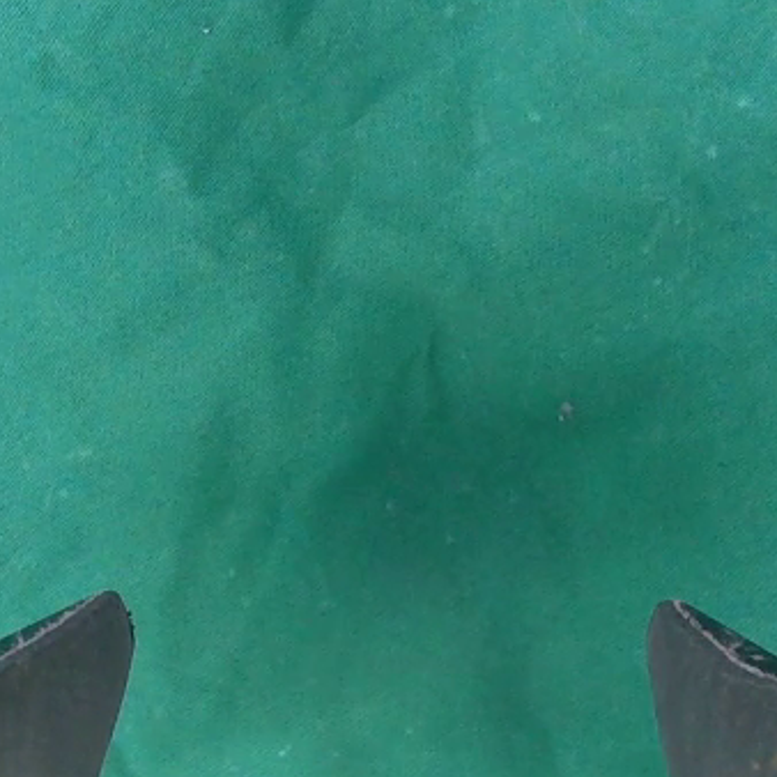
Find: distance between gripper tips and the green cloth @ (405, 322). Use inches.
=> 3.3
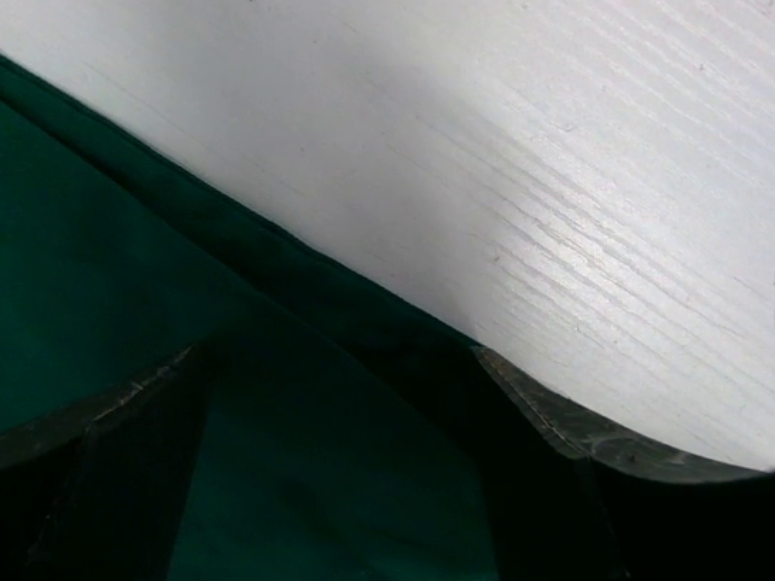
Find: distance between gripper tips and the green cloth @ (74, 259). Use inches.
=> 3.0
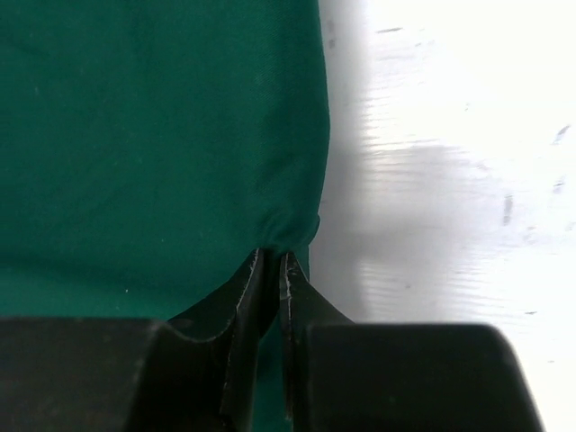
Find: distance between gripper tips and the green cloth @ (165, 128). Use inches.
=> 4.7
